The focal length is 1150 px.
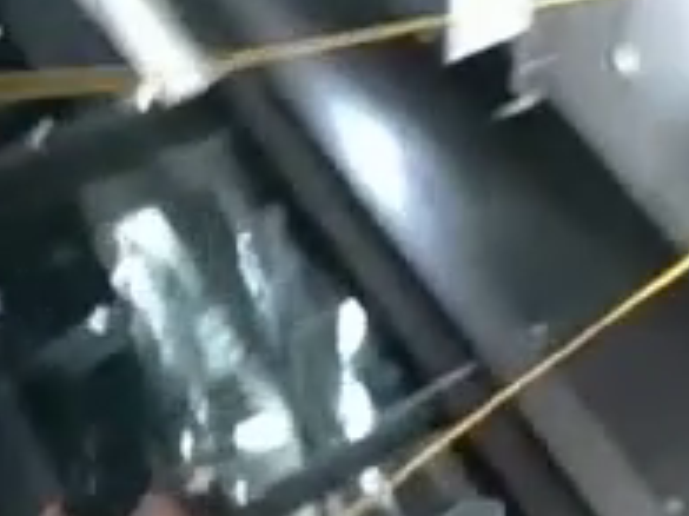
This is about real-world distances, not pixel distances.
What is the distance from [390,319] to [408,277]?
0.10 meters

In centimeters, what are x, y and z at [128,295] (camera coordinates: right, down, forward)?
(-43.6, 8.3, 251.8)

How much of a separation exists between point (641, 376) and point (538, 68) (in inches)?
28.75

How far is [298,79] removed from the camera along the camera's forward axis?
2.63 metres

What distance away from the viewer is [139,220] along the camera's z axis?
258.7 cm

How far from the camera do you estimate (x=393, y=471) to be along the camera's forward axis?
233.7cm

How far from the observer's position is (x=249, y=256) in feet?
8.35

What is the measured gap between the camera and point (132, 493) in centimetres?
233.8

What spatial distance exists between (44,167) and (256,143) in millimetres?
447

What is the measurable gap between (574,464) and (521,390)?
0.19m

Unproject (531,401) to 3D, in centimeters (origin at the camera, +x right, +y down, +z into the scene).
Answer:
(37.6, 28.5, 225.2)

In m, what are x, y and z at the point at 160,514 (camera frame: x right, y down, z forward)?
(-0.346, 0.499, 2.283)

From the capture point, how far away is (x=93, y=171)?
8.619 ft

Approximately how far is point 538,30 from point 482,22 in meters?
0.13

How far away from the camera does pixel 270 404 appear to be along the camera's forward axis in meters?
2.41

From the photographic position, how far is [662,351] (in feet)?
7.45

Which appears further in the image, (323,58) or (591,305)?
(323,58)

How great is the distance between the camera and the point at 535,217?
2437mm

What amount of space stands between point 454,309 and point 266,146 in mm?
569
